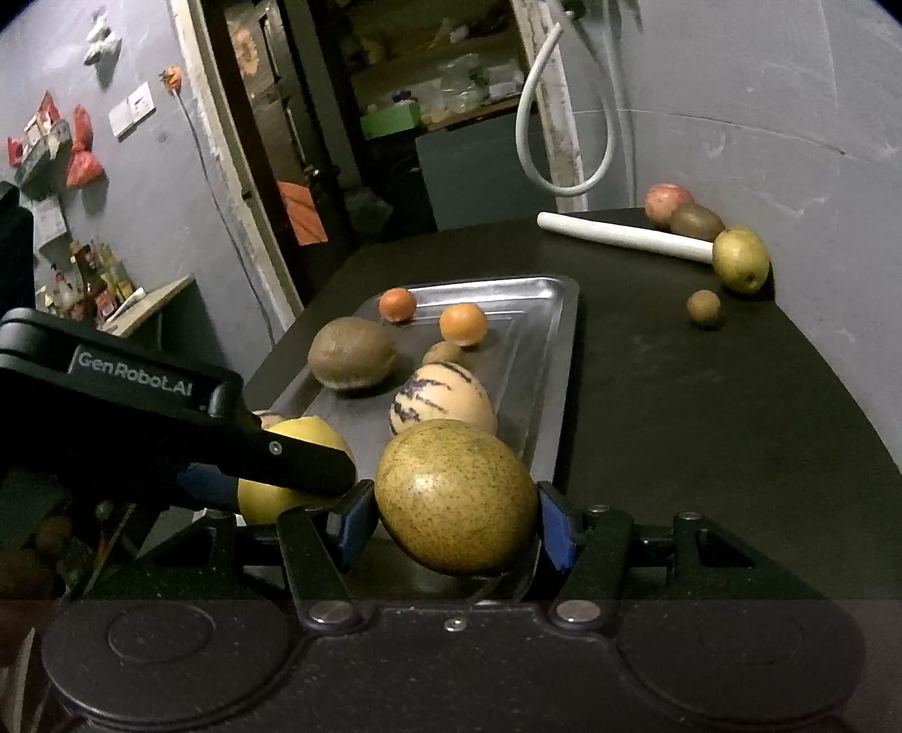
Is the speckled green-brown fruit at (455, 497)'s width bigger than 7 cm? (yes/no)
no
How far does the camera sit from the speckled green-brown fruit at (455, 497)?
11.5 cm
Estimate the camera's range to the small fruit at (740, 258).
27.1 cm
